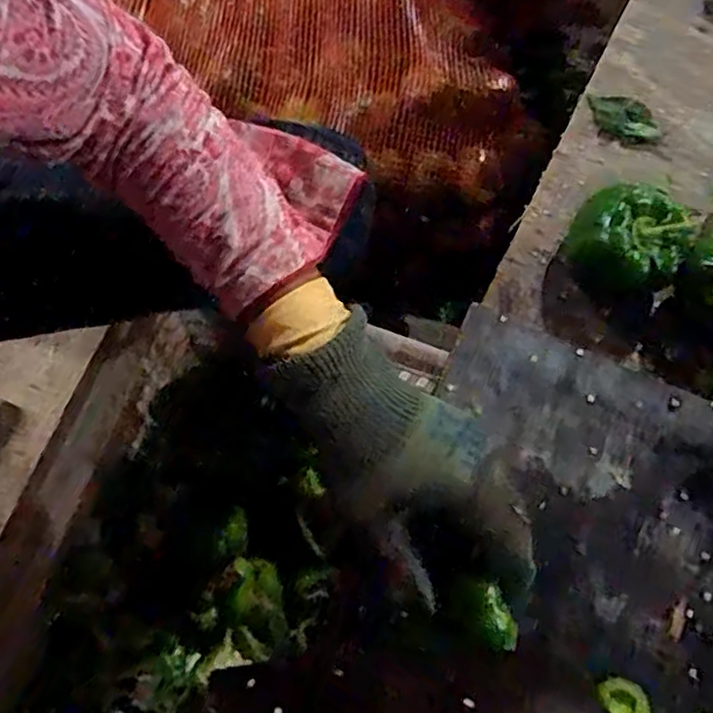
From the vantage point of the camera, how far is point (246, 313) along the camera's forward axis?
1.109ft

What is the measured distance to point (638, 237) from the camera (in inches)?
17.68

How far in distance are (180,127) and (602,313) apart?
1.062ft

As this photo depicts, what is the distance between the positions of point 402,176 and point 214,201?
1.383ft

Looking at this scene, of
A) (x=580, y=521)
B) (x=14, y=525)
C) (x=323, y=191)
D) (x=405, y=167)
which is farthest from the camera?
(x=405, y=167)

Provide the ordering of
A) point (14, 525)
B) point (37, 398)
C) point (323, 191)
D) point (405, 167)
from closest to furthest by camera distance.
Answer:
point (323, 191) → point (14, 525) → point (405, 167) → point (37, 398)

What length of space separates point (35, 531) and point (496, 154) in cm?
54.5

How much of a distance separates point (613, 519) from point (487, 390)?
0.104 m

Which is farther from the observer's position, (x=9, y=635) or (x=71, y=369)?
(x=71, y=369)

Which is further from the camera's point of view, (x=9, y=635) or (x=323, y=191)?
(x=9, y=635)

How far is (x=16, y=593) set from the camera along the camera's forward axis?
494 millimetres

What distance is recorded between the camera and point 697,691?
0.405 m

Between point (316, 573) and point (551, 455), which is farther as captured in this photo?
point (316, 573)

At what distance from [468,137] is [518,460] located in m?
0.379

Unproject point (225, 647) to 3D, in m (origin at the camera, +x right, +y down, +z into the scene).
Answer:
(-0.110, 0.235, 0.584)

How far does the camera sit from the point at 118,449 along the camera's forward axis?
1.990 ft

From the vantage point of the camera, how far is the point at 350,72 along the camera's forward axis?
687 mm

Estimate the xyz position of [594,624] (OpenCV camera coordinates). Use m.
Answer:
(0.131, 0.146, 0.407)

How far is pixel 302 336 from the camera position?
328 mm

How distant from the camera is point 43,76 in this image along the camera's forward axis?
0.832 feet

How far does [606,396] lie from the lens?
17.82 inches

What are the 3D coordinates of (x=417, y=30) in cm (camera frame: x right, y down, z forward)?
(6.3, -34.1, 65.5)

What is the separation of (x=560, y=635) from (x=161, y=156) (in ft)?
1.105
